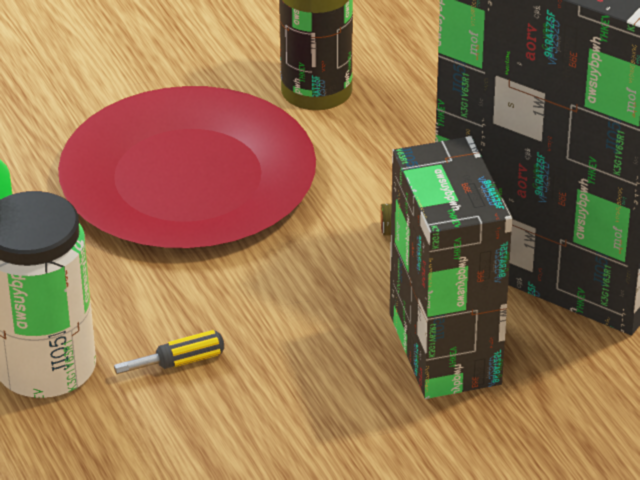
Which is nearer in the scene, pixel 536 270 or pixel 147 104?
pixel 536 270

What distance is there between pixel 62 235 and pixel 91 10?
513 mm

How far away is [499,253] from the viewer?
1.707m

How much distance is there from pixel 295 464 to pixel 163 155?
37.5 cm

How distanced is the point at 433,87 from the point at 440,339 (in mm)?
392

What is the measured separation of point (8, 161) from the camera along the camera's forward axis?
200.5 cm

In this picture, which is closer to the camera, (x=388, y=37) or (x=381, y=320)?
(x=381, y=320)

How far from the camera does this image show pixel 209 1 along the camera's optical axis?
2.181m

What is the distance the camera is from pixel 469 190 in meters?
1.711

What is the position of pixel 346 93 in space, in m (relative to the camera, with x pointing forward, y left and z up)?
(2.061, -0.023, 0.127)

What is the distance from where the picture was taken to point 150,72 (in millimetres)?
2099

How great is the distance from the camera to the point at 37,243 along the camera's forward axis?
169.7cm

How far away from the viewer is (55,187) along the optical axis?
1.978 m

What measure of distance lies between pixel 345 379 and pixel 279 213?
7.36 inches

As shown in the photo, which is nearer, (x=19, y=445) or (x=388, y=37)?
(x=19, y=445)

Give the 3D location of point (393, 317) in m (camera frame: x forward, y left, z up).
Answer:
(1.844, -0.057, -0.060)

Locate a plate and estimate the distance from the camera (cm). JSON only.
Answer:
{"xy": [187, 166], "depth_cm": 199.2}

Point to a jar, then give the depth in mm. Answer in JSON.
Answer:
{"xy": [43, 296], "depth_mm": 1716}

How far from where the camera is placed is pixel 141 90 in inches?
81.86
